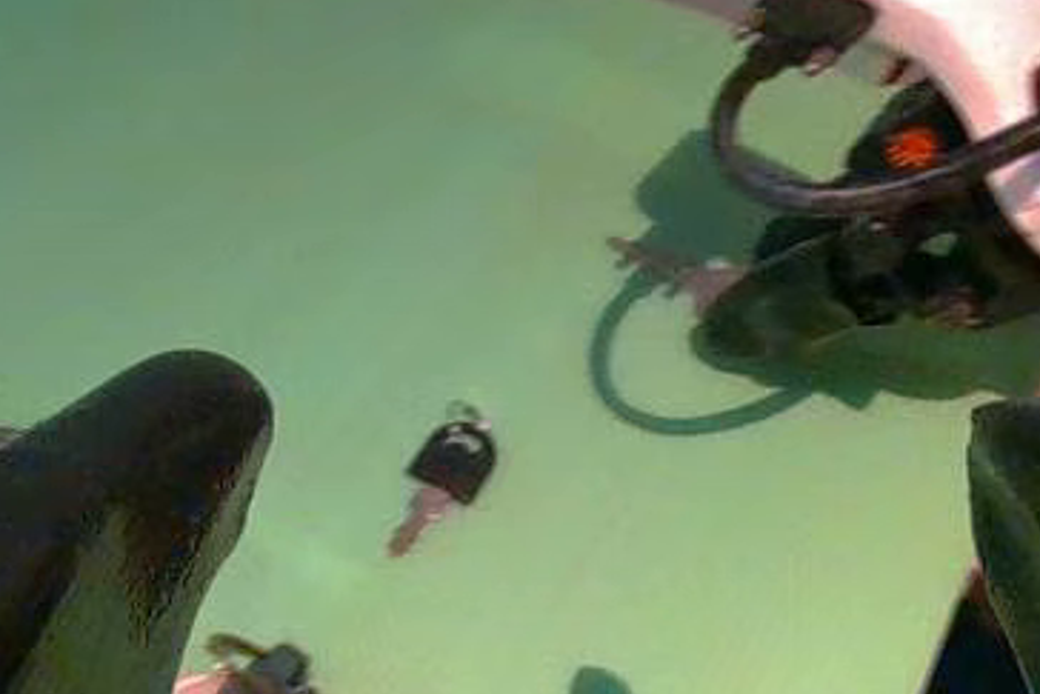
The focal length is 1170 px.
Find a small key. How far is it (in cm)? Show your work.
Pixel: (455, 458)
Edges: (392, 555), (481, 422)
Apparent size = √((481 − 392)² + (555 − 422)²) = 160 px
True size ≈ 4.2 cm
Depth = focal length × true size ÷ apparent size = 1170 × 4.2 ÷ 160 = 30.7 cm
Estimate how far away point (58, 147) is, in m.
0.39
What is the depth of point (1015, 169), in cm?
24.7
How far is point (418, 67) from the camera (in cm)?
41.3
